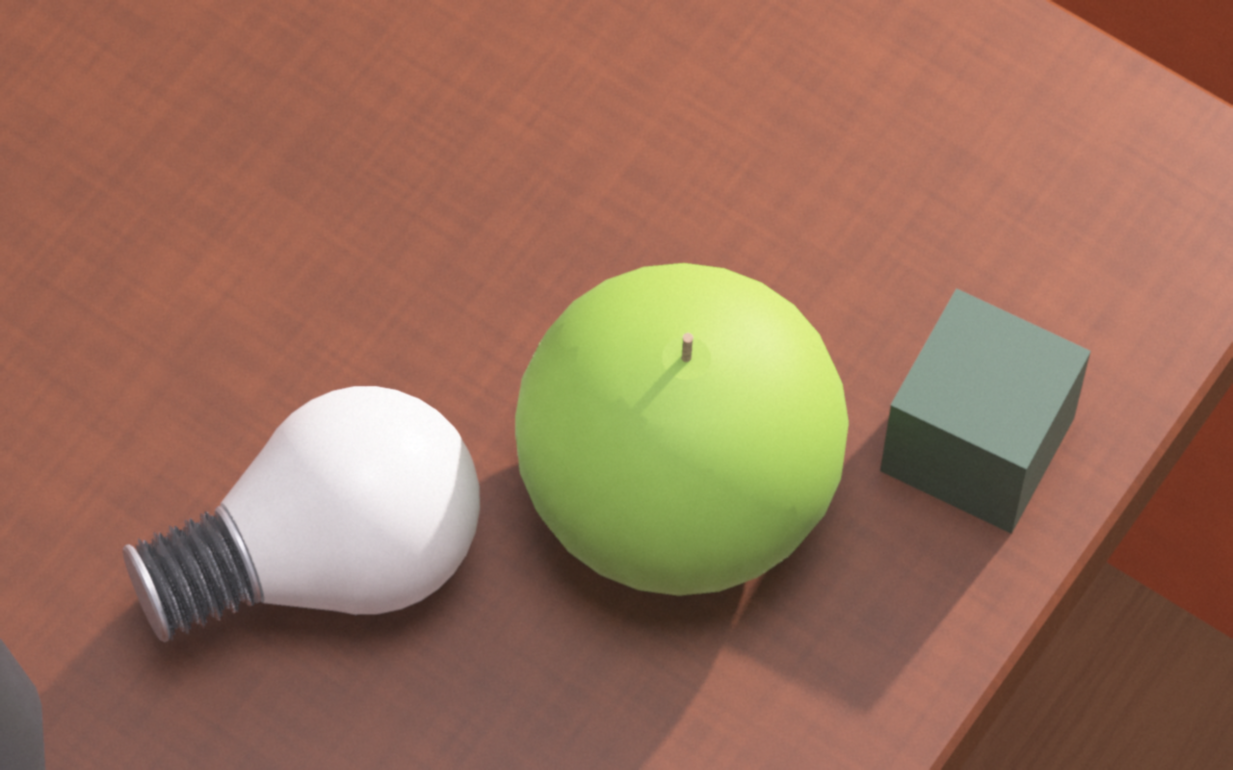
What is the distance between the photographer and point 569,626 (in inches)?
43.72

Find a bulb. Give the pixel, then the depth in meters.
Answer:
(323, 518), 1.069 meters

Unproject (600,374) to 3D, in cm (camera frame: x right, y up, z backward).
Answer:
(-0.4, 0.2, -106.4)

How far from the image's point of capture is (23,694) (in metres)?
0.928

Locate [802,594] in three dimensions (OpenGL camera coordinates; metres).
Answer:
(0.046, -0.051, -1.116)

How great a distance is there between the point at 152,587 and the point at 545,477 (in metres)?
0.096

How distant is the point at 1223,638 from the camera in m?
1.995

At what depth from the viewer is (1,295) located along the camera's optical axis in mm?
1149

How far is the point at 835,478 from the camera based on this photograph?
42.70 inches

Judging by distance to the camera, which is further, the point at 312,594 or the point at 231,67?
the point at 231,67

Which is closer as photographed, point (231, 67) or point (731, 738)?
point (731, 738)

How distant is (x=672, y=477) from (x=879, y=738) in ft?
0.300

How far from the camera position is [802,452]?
1.067m

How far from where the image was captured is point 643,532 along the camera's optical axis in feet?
3.491

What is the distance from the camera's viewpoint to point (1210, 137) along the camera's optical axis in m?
1.178

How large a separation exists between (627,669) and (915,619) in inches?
2.83

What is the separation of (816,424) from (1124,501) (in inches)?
4.00
